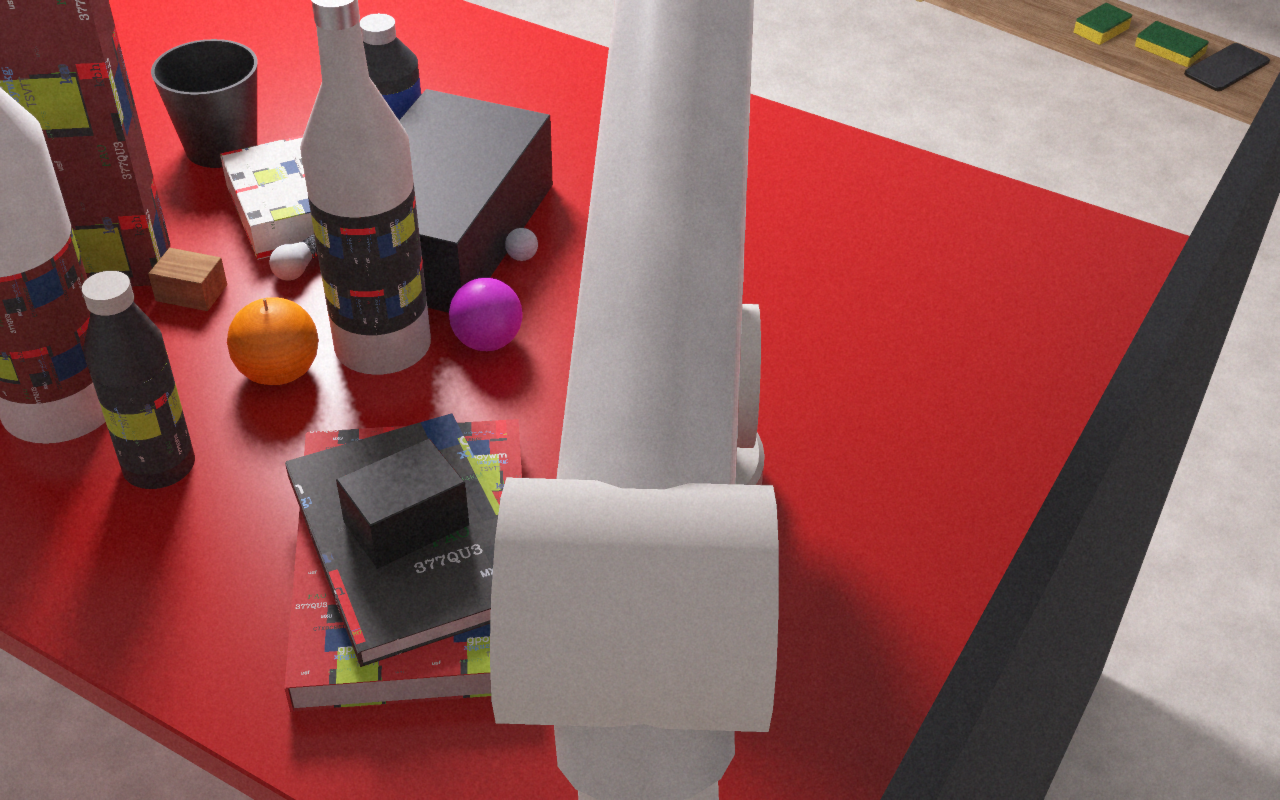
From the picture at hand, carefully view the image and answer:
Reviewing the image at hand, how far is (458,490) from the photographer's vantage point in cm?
97.4

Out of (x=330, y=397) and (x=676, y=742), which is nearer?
(x=676, y=742)

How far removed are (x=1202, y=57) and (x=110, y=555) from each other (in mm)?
2228

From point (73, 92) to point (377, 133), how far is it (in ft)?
0.826

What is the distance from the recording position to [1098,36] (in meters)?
2.676

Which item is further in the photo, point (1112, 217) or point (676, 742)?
point (1112, 217)

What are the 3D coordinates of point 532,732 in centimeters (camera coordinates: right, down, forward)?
(-6.6, 20.5, 93.4)

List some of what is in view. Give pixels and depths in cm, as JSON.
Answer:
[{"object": "box", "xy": [269, 194], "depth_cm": 127.6}, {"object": "ball", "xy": [521, 244], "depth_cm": 125.2}]

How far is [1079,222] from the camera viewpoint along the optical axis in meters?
1.320

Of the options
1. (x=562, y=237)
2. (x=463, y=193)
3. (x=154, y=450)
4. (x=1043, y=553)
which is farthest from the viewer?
(x=562, y=237)

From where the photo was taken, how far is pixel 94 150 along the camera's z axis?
1149 mm

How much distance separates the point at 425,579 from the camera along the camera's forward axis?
3.178 feet

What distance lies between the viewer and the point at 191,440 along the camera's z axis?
111.4cm

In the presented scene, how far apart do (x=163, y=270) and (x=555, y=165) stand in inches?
14.24

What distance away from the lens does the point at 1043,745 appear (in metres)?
1.199

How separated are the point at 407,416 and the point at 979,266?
1.628 ft

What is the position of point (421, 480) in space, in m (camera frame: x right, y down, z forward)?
(-0.140, 0.052, 0.973)

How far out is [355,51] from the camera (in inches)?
39.59
